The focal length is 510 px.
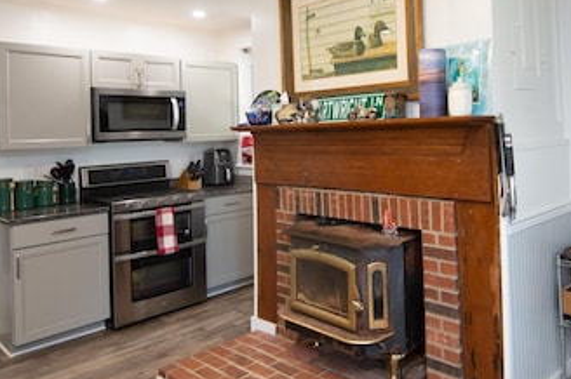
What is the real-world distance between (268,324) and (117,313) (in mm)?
1135

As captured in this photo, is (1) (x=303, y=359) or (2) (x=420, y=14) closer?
(2) (x=420, y=14)

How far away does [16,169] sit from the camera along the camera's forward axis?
4042mm

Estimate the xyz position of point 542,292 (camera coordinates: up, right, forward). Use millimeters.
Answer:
(-501, 1257, 2407)

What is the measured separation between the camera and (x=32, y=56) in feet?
12.1

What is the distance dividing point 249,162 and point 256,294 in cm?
177

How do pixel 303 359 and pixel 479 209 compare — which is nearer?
pixel 479 209

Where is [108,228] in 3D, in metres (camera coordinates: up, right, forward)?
(-0.25, -1.21, 3.78)

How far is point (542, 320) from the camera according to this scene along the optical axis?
2416 millimetres

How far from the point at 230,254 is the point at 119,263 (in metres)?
0.97

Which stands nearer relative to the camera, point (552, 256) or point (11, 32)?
point (552, 256)

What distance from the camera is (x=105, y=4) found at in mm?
4005

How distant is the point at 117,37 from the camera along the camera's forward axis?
14.6 feet

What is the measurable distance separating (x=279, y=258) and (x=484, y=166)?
1519 mm

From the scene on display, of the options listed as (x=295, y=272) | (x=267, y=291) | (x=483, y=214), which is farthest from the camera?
(x=267, y=291)

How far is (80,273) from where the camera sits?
12.1 feet

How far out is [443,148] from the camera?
2.25 meters

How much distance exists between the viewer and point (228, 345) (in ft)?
10.8

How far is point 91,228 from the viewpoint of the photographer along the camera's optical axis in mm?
3714

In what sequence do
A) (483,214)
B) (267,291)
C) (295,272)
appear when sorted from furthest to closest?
(267,291), (295,272), (483,214)

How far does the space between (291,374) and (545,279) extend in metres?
1.42

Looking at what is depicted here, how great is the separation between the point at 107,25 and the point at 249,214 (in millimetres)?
2040

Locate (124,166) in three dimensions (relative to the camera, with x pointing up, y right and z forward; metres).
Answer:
(0.22, -1.32, 4.44)
